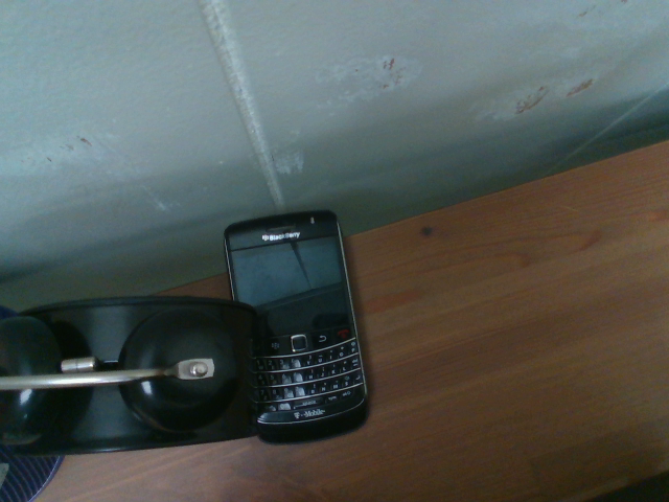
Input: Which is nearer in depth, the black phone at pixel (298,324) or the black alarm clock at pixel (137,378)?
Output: the black alarm clock
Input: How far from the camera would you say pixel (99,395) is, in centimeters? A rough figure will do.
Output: 23 cm
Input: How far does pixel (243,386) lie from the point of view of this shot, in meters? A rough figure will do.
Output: 0.25 m
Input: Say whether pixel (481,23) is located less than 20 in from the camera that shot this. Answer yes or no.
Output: yes
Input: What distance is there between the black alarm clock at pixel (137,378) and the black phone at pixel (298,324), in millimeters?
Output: 125 mm
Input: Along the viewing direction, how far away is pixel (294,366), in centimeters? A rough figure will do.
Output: 31 cm
